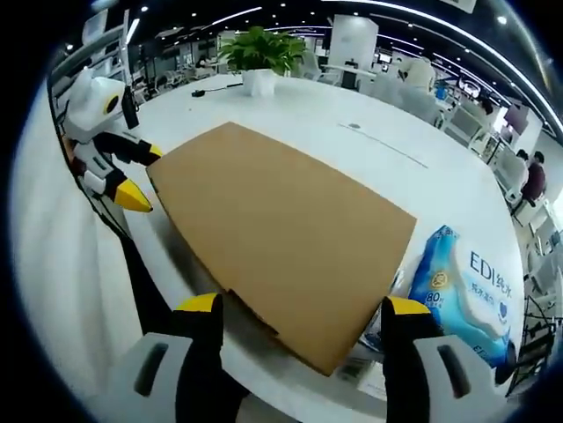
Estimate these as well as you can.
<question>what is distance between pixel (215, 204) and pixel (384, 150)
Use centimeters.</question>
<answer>43.9 cm.</answer>
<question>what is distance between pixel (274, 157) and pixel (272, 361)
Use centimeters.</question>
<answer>21.7 cm.</answer>
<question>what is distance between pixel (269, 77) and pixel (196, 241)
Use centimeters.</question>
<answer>76.4 cm.</answer>
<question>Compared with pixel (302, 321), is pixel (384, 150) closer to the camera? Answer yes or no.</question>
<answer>No.</answer>
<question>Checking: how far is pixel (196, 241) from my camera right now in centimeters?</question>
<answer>12.2 cm.</answer>
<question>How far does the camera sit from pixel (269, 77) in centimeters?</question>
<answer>60.8 cm.</answer>
